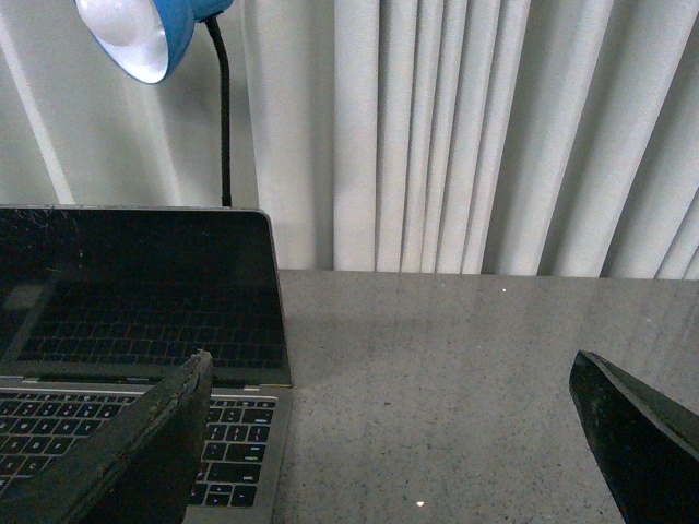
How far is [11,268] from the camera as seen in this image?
0.340 m

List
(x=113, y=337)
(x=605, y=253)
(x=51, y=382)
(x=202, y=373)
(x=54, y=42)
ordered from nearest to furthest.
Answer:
(x=202, y=373)
(x=113, y=337)
(x=51, y=382)
(x=54, y=42)
(x=605, y=253)

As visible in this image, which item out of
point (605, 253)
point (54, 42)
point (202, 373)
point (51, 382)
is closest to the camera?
point (202, 373)

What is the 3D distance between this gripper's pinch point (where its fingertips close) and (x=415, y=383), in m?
0.357

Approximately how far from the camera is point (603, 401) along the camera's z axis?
0.292 ft

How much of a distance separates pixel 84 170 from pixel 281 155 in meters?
0.263

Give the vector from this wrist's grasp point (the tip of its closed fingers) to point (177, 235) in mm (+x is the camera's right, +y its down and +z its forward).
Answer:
(-131, -46, 209)

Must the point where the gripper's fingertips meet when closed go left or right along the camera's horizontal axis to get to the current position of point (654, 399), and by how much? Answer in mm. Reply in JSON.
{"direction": "right", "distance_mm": 49}

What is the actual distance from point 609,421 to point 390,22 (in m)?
0.463

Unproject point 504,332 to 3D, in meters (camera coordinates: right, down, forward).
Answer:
(0.181, 0.076, 0.512)

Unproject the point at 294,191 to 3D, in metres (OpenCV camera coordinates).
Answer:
(-0.073, -0.100, 0.568)

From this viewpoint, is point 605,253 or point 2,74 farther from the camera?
point 605,253

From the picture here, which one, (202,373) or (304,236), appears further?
(304,236)

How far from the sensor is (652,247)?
59.1cm

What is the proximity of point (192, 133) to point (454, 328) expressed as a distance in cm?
40.1

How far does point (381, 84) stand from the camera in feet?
1.598

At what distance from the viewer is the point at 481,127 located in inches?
19.78

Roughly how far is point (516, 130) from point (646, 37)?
0.155 metres

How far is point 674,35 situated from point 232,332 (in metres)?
0.532

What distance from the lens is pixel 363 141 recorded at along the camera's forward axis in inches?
20.31

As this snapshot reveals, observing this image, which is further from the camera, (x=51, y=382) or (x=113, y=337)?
(x=51, y=382)

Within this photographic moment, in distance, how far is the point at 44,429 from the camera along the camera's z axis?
0.380m

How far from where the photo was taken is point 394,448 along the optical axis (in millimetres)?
376

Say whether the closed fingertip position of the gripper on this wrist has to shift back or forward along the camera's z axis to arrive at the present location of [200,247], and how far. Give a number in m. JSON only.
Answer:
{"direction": "forward", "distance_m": 0.216}

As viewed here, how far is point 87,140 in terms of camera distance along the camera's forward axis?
1.795 ft

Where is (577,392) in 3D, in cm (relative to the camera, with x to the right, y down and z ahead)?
(5.3, 2.9, 10.2)

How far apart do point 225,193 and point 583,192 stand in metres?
0.458
